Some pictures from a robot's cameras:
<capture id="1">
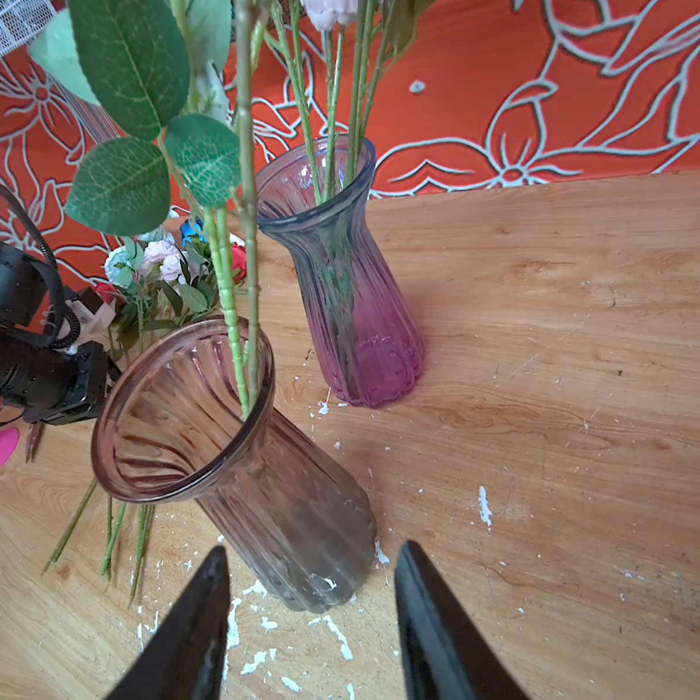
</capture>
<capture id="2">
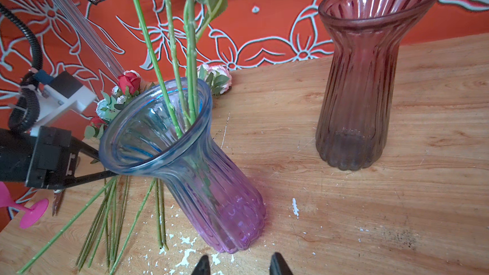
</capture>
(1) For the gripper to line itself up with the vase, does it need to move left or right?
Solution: Left.
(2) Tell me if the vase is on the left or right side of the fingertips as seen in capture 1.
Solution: Left.
